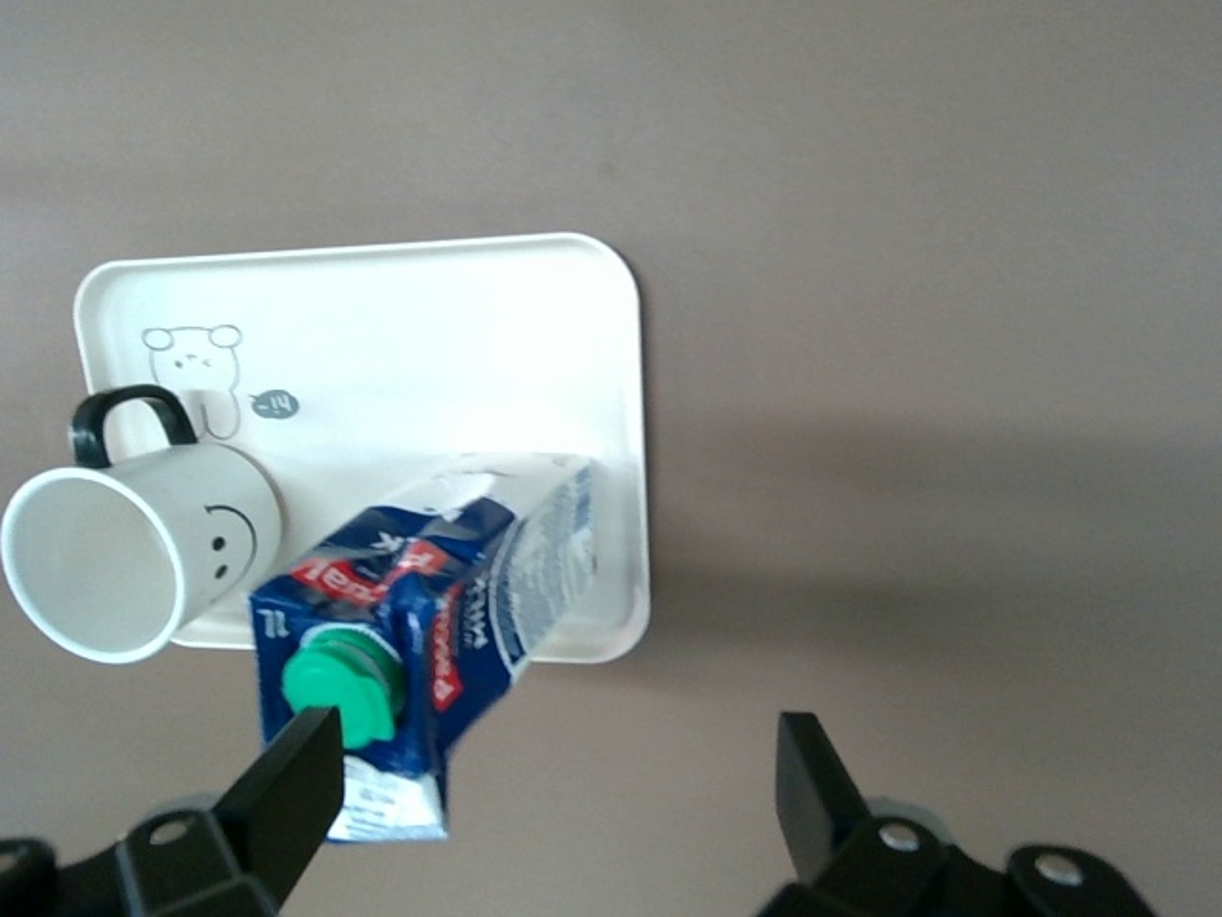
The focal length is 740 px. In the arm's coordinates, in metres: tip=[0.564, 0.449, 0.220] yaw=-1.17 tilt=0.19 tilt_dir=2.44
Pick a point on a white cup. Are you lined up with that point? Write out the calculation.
White cup: pixel (125, 549)
Going straight down, the gripper lands at: (663, 493)
Gap right in the image ~ -0.292 m
Gap up in the image ~ -0.033 m
Image right, in the arm's axes = (cos(yaw), sin(yaw)) = (cos(-1.17), sin(-1.17)) = (0.390, -0.921)
Image up, in the arm's axes = (-sin(yaw), cos(yaw)) = (0.921, 0.390)
Move = gap right * image right + gap up * image up = -0.292 * (0.390, -0.921) + (-0.033) * (0.921, 0.390) = (-0.144, 0.256) m
Target = tip + move = (0.564, 0.449) + (-0.144, 0.256) = (0.420, 0.705) m
Length of the move = sqrt((-0.144)**2 + 0.256**2) = 0.294 m
Lined up (within 0.02 m)? 0.294 >= 0.02, so no
